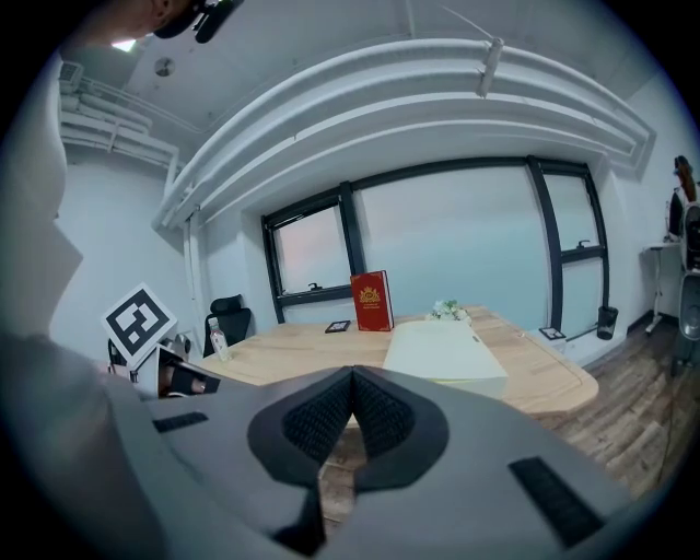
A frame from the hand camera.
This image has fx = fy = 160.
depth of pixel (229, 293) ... 1.43m
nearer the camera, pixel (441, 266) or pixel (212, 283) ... Pixel (441, 266)
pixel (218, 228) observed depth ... 1.40m
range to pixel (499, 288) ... 1.04m
